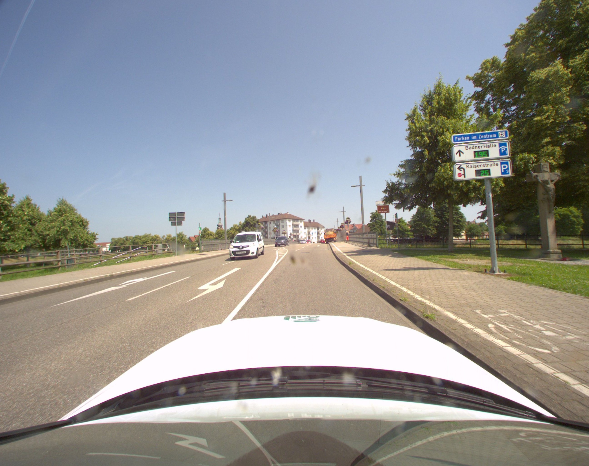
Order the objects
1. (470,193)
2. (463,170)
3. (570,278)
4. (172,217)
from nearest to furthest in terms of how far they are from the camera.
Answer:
1. (570,278)
2. (463,170)
3. (470,193)
4. (172,217)

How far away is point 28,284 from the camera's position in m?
7.64

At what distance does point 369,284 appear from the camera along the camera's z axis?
6212 mm

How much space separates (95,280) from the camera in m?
8.49

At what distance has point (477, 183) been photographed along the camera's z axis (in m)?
9.45

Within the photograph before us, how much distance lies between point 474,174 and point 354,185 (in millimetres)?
16231

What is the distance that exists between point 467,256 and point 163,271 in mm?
14110

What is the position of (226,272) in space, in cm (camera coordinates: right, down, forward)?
(-287, 160, 879)

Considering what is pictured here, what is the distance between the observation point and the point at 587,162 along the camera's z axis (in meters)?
10.2

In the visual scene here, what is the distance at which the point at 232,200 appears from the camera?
27.3m

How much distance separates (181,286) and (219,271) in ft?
8.54

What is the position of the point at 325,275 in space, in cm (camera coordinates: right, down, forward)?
(96, 150, 773)

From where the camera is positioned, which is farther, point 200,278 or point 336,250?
point 336,250

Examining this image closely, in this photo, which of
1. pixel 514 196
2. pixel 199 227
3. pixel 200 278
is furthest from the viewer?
pixel 199 227

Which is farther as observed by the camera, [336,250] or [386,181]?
[336,250]

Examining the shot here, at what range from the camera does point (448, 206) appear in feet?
40.1

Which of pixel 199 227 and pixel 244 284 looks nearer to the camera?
pixel 244 284

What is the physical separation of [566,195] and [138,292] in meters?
20.0

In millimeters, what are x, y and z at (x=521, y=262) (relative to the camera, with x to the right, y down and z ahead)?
(8180, 1112, 8101)

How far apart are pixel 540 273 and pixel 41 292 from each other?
14.2m

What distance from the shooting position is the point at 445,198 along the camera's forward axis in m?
11.6

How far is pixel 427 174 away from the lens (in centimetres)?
1154

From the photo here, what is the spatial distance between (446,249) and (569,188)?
6830 millimetres
